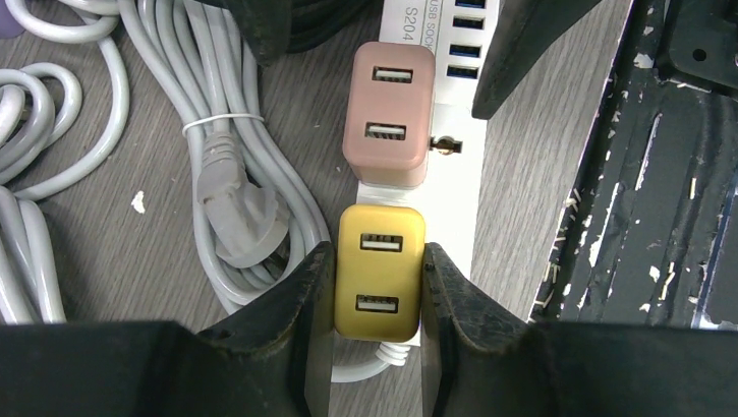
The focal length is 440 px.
Let me know whether the point at x=291, y=228 is farther from the camera than 11 cm. (Y/N) Y
Report the depth value at the point at x=499, y=87. 11.7 cm
What is the depth value of the point at x=325, y=390? 10.7 cm
The point at x=310, y=46 is how far from the camera? 20.7 cm
The point at x=617, y=131 is less than 36 cm from camera, true? (Y/N) Y
Please report the distance between the lens and the point at x=605, y=198. 20.2 cm
Could you tell me how far apart the point at x=310, y=46 and the point at x=379, y=365 really are? 15.0 cm
Give me the depth of the point at x=379, y=365. 19.6 cm
